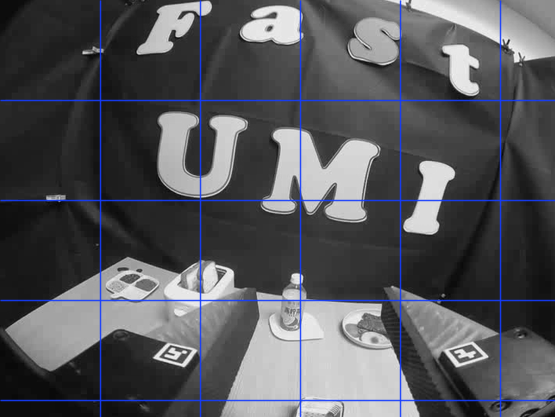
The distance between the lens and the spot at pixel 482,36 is 0.603 meters.
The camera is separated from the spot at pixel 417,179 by 0.799 meters.
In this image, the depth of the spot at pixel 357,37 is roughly 0.696 meters.
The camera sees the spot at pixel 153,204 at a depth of 0.908 meters.
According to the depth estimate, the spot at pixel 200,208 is 0.892 meters from the camera.
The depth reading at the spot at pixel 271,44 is 0.734 meters.
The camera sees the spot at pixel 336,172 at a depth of 0.819 meters.
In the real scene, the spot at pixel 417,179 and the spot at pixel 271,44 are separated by 0.769 meters, point to point.
